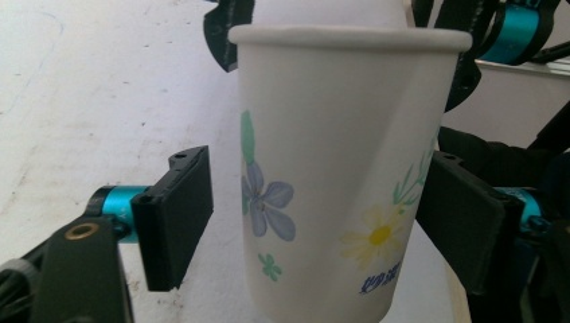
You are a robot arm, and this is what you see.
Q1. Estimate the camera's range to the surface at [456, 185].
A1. 3.0 inches

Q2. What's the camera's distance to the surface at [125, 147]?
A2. 7.8 inches

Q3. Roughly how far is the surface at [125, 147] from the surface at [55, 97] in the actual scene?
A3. 3.1 inches

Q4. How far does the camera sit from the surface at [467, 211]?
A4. 2.8 inches

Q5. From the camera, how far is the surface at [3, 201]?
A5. 7.1 inches

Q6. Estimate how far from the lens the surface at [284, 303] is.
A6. 3.1 inches

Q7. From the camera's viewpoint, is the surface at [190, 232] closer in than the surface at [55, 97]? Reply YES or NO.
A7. YES

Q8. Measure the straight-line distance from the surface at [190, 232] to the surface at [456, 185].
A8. 3.0 inches

